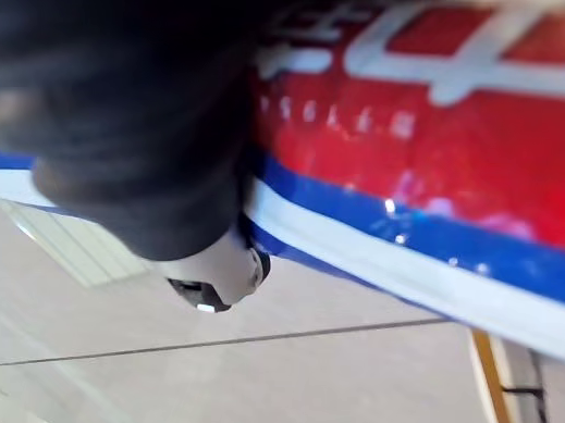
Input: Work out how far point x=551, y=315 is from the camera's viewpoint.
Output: 2 in.
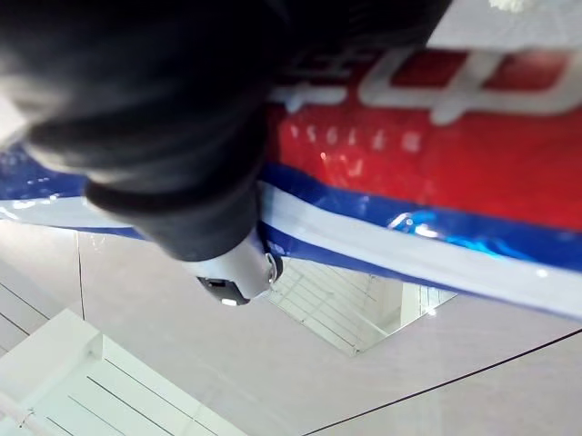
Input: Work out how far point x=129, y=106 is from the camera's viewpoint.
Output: 2 in.
